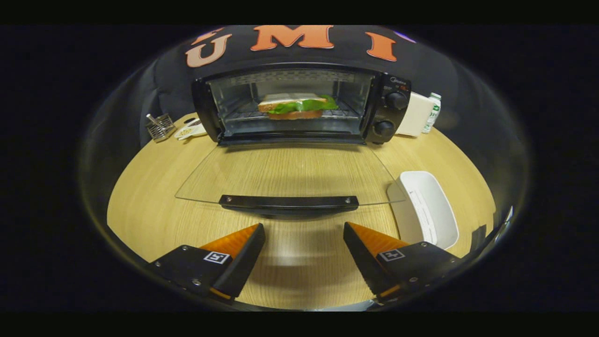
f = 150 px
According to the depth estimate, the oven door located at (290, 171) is 248 mm from the camera.
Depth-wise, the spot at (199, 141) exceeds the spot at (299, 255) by 186 mm.
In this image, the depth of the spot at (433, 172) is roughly 242 mm.
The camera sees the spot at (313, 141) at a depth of 277 mm.
